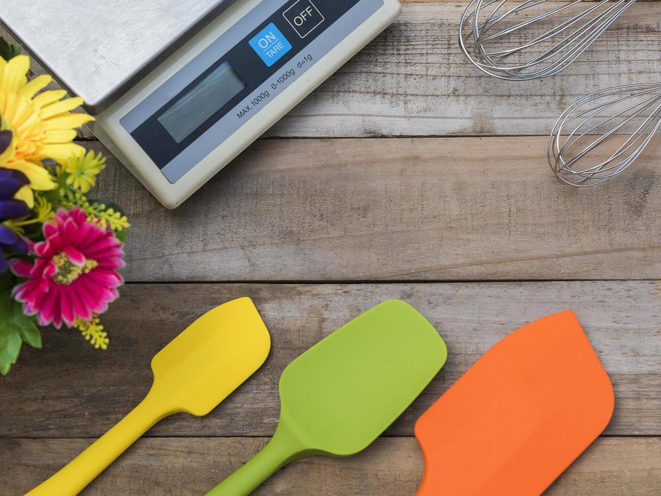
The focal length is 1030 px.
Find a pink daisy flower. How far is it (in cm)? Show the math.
Pixel: (69, 270)
Edge pixels: (39, 323), (98, 225)
Size in the image = √((98 − 39)² + (323 − 225)²) = 114 px
Actual size ≈ 5.0 cm
Distance from the camera = focal length × actual size / size in the image = 1030 × 5.0 / 114 = 45.2 cm
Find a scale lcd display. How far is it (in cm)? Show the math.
Pixel: (201, 102)
Edge pixels: (166, 130), (237, 72)
Size in the image = √((237 − 166)² + (130 − 72)²) = 92 px
Actual size ≈ 5.1 cm
Distance from the camera = focal length × actual size / size in the image = 1030 × 5.1 / 92 = 57.1 cm
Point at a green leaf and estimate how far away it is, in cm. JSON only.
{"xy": [2, 321], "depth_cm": 47.2}
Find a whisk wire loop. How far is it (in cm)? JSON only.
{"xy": [560, 24], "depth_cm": 63.1}
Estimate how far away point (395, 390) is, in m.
0.567
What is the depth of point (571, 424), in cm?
56.3
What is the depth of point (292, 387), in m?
0.572
